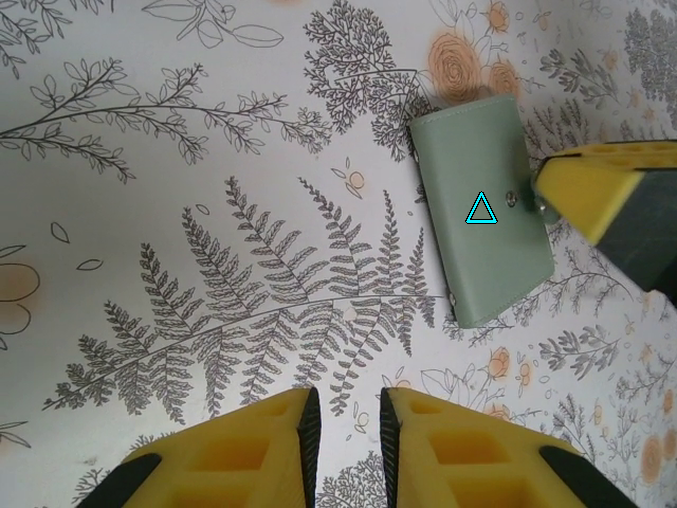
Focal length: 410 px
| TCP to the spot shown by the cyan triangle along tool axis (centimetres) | 12.2 |
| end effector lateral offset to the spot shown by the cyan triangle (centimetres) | right by 6.6 |
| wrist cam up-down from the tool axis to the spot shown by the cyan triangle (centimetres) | up by 0.4 |
